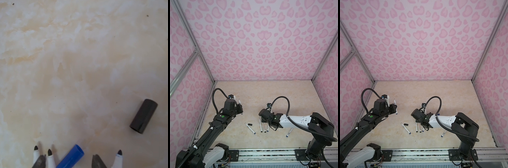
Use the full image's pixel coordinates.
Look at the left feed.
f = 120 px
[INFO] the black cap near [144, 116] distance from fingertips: 0.091 m.
